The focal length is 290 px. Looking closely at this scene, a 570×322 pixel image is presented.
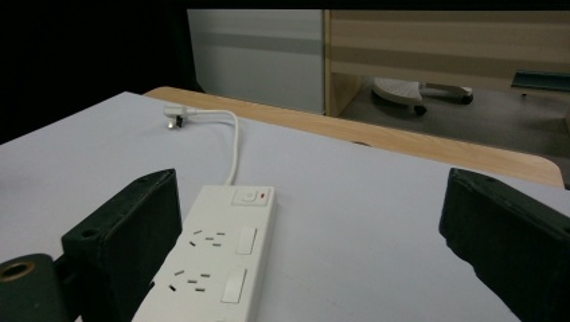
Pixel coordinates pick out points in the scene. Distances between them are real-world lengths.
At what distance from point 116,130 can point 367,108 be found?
1.587 metres

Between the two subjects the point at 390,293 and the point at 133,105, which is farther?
the point at 133,105

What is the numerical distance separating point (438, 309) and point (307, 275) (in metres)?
0.106

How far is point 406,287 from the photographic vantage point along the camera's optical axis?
0.241 meters

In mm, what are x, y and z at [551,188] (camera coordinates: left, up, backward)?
(-294, -31, -320)

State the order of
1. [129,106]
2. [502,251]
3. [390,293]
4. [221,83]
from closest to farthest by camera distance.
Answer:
[502,251], [390,293], [129,106], [221,83]

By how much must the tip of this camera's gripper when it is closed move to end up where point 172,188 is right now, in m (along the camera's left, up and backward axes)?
(0.042, -0.002, 0.025)

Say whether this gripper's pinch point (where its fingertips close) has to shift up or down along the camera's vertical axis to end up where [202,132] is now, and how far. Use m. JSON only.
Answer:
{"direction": "up", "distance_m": 0.054}

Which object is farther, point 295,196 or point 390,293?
point 295,196

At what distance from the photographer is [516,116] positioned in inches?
64.56

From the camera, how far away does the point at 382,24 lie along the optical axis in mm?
1290

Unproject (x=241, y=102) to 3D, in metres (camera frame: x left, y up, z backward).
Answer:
(0.091, 0.123, -0.619)

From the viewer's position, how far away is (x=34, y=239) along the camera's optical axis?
0.319m

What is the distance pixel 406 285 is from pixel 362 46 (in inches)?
52.54

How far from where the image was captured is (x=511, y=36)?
1.102 m

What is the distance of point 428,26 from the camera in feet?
3.975

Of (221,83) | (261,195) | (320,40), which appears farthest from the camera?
(221,83)

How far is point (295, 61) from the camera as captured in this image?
5.139 ft

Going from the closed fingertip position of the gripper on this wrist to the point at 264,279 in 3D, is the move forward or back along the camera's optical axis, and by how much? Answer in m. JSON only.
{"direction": "forward", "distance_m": 0.147}

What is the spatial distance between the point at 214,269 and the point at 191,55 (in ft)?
4.087

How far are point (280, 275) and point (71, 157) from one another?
0.401 meters

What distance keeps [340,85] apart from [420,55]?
0.506 metres

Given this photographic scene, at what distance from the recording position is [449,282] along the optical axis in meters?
0.241

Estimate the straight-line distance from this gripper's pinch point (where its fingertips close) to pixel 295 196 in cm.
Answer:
23.3

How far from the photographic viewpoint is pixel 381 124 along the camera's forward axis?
1.671m

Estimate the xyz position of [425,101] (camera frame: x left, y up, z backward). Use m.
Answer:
(-0.903, 0.382, -1.866)

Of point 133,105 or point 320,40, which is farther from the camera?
point 320,40
